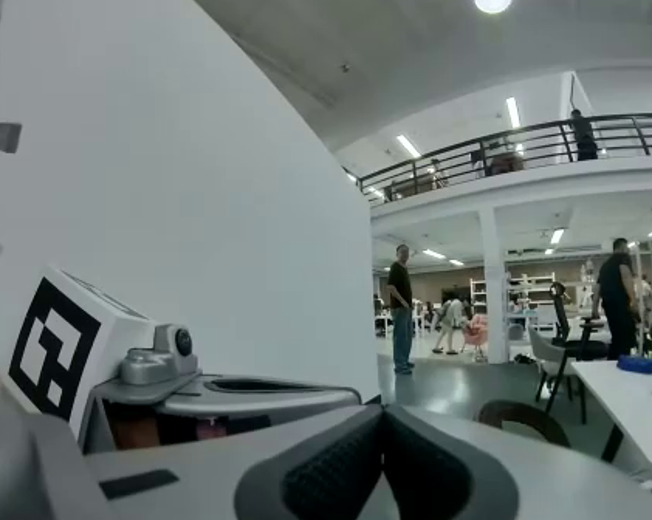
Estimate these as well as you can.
distance from camera to the point at (x=460, y=109)? Use centimetres.
468 cm
distance from camera to the point at (x=366, y=174)? Use centimetres.
805 cm
distance from camera to the point at (x=177, y=217)? Use centimetres.
106 cm
distance from camera to the point at (x=389, y=107)? Use centimetres.
457 cm
